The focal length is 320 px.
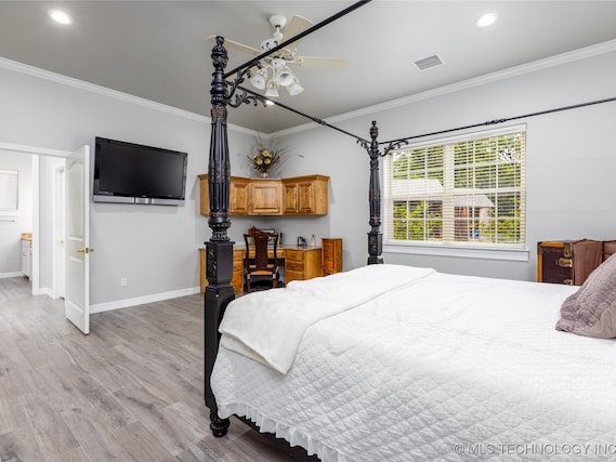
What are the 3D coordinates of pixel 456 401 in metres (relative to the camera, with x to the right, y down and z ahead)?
(0.47, 0.54, 1.00)

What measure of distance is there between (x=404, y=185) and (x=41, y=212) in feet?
19.3

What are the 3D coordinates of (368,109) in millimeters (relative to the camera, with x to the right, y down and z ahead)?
(929, -1865, 4869)

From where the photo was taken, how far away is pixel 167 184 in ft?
15.6

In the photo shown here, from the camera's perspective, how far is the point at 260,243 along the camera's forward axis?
4603mm

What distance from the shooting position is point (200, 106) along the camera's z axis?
15.9 ft

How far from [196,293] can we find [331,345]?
14.6 feet

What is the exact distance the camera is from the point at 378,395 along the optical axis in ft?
3.79

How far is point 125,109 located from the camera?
4414mm

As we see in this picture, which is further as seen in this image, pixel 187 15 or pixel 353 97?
pixel 353 97

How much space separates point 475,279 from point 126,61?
13.6ft

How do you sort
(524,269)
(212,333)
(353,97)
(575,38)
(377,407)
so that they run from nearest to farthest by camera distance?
(377,407), (212,333), (575,38), (524,269), (353,97)

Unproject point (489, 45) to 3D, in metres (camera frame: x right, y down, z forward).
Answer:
(1.81, -1.85, 3.17)

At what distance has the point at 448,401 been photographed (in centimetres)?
101

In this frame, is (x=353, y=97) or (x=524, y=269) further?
(x=353, y=97)

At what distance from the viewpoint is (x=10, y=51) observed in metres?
3.25

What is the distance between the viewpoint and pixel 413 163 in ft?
15.0

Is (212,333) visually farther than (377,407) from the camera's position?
Yes

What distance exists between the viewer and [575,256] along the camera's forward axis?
284 cm

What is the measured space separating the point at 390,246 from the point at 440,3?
298 cm

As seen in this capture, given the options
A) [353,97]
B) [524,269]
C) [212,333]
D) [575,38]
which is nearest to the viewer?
[212,333]

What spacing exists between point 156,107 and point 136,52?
60.4 inches

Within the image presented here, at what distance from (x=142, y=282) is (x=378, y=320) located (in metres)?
4.22
